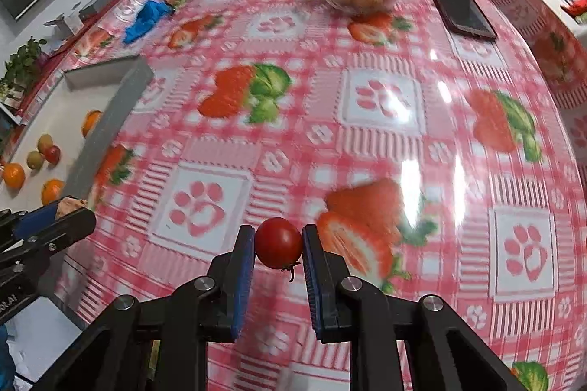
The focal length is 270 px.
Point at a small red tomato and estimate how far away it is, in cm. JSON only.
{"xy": [279, 243], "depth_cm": 10.8}
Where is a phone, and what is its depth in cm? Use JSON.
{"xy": [462, 15], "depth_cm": 25.7}
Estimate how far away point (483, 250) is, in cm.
13.6
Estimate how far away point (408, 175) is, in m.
0.175
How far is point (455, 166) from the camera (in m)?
0.170
